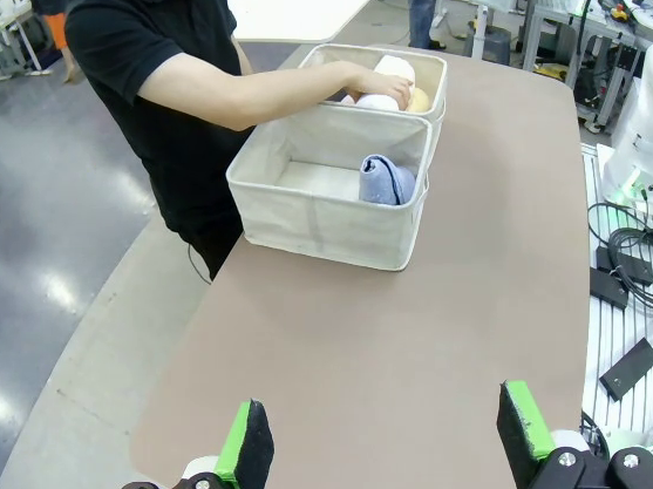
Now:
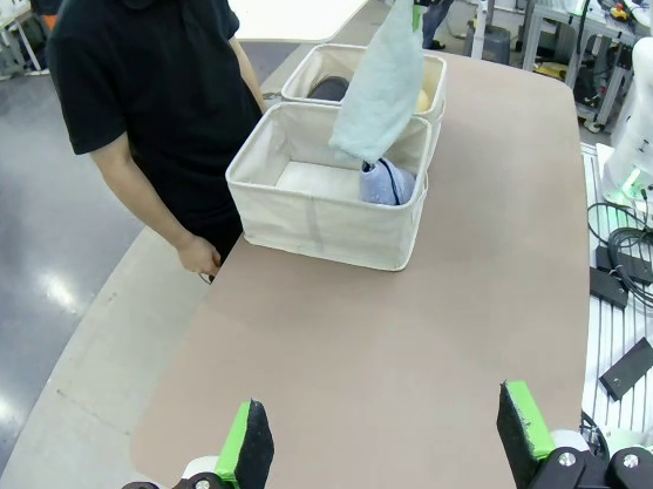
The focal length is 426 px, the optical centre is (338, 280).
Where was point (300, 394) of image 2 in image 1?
[300, 394]
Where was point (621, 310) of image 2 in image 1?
[622, 310]
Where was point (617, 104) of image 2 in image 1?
[617, 105]
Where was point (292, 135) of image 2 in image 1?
[292, 135]
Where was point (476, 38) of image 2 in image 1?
[477, 38]
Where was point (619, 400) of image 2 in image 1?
[619, 400]
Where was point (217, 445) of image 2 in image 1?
[217, 444]
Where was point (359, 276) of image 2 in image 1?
[359, 275]
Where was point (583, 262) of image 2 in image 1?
[583, 261]
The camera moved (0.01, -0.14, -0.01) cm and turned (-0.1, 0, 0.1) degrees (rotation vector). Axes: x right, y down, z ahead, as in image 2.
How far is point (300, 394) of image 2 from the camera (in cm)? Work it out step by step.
Match in image 1: (300, 394)
Lens distortion: small
With the camera's turn undone = (300, 394) rotated by (0.1, 0, -0.1) degrees = (300, 393)
Parallax in y = 393 - 394 = -1 px, too small to triangulate
Estimated depth ≈ 56.4 cm
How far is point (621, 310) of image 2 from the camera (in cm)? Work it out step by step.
Match in image 1: (622, 310)
Lens distortion: too large to triangulate
Estimated depth ≈ 75.5 cm
